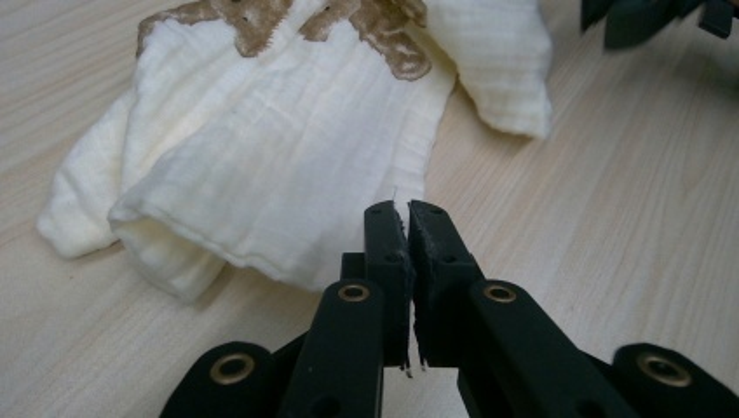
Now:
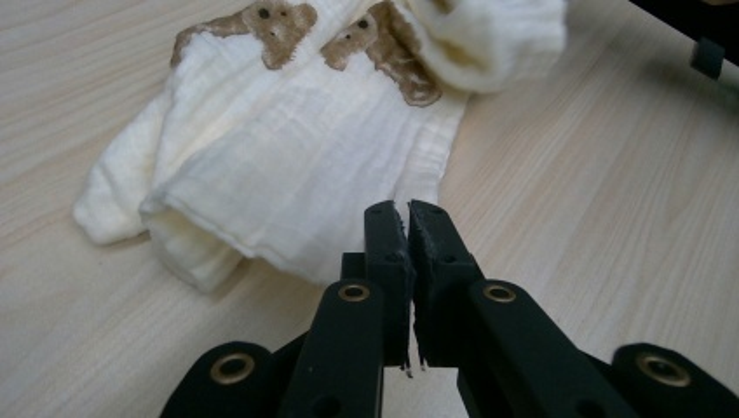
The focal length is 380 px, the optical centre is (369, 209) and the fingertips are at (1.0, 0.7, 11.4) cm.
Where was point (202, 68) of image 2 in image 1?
[166, 58]
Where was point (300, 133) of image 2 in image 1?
[279, 123]
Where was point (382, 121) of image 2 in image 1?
[368, 101]
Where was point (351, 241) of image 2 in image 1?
[341, 243]
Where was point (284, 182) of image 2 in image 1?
[267, 181]
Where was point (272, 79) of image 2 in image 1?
[248, 67]
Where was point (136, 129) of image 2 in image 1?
[101, 130]
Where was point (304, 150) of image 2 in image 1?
[284, 143]
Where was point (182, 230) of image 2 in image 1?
[157, 238]
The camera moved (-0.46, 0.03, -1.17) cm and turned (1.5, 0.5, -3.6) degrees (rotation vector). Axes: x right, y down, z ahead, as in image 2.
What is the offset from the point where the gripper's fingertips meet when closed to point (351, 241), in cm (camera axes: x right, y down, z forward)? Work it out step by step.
In image 1: (341, 243)
Lens distortion: small
Corrected for the turn = (341, 243) rotated by (-1.5, -0.5, 3.6) degrees = (335, 251)
Parallax in x = 335 - 351 = -16 px
Pixels from centre = 335 - 369 = -34 px
Depth = (focal length · move right - pixels from centre · move ahead) / parallax = (380 · (-0.46) - (-34) · (-1.17)) / (-16) = (-174.8 - 39.78) / (-16) = -214.58 / (-16) = 13.4 cm
Right of the camera = (x - centre x) · depth / focal length = (351 - 369) · 13.4 / 380 = -0.6 cm
Down from the camera = (y - centre y) · depth / focal length = (241 - 209) · 13.4 / 380 = 1.1 cm
From the fingertips = (right, down, depth) - fingertips = (-0.6, 1.1, 13.4) - (1.0, 0.7, 11.4) = (-1.6, 0.4, 2.0) cm
Is that point where the fingertips would close? no
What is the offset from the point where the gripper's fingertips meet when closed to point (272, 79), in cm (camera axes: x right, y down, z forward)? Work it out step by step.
In image 1: (248, 67)
Lens distortion: small
Corrected for the turn = (248, 67) rotated by (-1.5, -0.5, 3.6) degrees = (254, 71)
Parallax in x = 254 - 272 = -18 px
Pixels from centre = 254 - 369 = -115 px
Depth = (focal length · move right - pixels from centre · move ahead) / parallax = (380 · (-0.46) - (-115) · (-1.17)) / (-18) = (-174.8 - 134.55) / (-18) = -309.35 / (-18) = 17.2 cm
Right of the camera = (x - centre x) · depth / focal length = (272 - 369) · 17.2 / 380 = -4.4 cm
Down from the camera = (y - centre y) · depth / focal length = (79 - 209) · 17.2 / 380 = -5.9 cm
From the fingertips = (right, down, depth) - fingertips = (-4.4, -5.9, 17.2) - (1.0, 0.7, 11.4) = (-5.4, -6.6, 5.8) cm
Is that point where the fingertips would close? no
